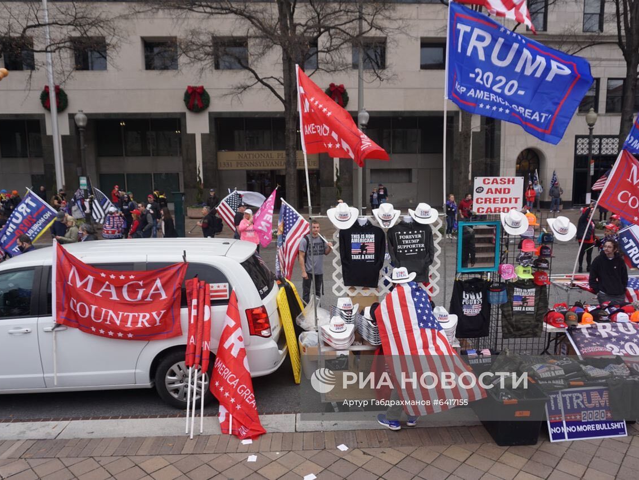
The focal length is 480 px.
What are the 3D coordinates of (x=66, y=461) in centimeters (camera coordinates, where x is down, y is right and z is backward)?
(194, -222, -428)

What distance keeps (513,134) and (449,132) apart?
4369mm

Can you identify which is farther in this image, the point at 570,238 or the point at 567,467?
the point at 570,238

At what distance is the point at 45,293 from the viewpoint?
5.18m

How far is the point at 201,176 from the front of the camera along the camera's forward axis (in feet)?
92.7

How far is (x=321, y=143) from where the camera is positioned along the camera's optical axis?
5.77 m

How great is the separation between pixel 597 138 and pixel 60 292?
3044cm

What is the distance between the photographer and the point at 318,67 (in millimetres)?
25028

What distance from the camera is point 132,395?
5.74 m

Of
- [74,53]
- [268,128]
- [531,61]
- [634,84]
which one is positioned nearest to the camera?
[531,61]

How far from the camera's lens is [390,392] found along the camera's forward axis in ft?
16.1

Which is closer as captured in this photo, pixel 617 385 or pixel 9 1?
pixel 617 385

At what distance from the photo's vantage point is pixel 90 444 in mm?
4549

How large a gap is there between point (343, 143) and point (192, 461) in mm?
3693

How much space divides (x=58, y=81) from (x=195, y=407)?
1099 inches

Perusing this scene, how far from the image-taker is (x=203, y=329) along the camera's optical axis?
4957 mm

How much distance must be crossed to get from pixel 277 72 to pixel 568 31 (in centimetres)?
1595

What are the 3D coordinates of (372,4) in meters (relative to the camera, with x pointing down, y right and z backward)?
(-8.94, 2.00, -18.15)

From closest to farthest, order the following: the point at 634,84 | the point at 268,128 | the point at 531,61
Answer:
the point at 531,61, the point at 634,84, the point at 268,128

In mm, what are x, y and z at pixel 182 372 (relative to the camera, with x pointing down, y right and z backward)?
(1419, -1471, -5204)

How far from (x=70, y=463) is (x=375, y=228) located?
13.1 ft

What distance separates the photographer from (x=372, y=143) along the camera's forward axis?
5811 millimetres

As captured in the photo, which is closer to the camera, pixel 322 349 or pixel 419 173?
pixel 322 349
